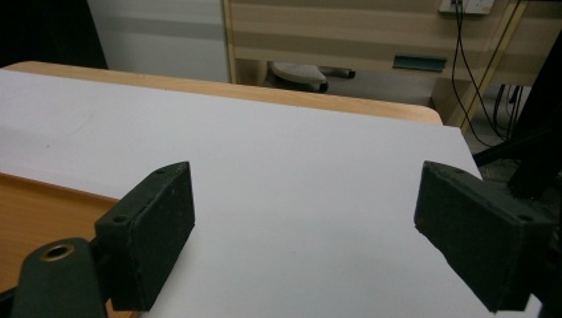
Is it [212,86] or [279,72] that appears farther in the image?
[279,72]

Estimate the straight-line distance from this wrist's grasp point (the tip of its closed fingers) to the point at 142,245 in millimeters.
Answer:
63

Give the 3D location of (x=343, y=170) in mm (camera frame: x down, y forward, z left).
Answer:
(11, 277, -61)

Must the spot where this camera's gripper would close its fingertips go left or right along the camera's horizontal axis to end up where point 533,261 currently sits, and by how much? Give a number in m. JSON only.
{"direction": "right", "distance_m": 0.048}

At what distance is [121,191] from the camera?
252 millimetres

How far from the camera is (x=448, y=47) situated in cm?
115.6

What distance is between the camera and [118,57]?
5.244ft

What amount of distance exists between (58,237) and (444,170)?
0.816ft

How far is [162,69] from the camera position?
1573 millimetres

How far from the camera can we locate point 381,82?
200.2 cm

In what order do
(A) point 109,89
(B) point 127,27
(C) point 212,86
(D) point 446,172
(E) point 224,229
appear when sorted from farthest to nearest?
(B) point 127,27 > (C) point 212,86 > (A) point 109,89 > (E) point 224,229 > (D) point 446,172

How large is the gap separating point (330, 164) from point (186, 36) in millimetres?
1395

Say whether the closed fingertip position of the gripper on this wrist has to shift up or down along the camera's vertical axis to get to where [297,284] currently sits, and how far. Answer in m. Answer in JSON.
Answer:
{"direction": "down", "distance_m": 0.073}

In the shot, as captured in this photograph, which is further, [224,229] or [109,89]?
[109,89]

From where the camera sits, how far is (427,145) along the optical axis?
313mm

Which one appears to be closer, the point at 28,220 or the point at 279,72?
the point at 28,220

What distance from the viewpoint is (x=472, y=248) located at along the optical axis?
0.076m

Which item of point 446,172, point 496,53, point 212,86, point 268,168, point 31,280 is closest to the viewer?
point 31,280

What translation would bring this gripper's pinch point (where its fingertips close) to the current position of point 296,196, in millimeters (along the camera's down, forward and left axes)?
(26, 135, -5)

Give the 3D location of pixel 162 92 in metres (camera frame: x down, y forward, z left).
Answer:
(-0.098, 0.422, 0.173)

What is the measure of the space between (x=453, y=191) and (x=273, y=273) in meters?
0.137

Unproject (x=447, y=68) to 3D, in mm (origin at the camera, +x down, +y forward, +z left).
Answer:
(-382, 1207, -705)

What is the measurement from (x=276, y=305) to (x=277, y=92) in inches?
14.12

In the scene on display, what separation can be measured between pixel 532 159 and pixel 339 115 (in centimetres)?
110.0

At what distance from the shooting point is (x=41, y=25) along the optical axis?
43.74 inches

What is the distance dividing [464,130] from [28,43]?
1.924 meters

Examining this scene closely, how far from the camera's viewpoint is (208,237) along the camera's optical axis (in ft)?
0.696
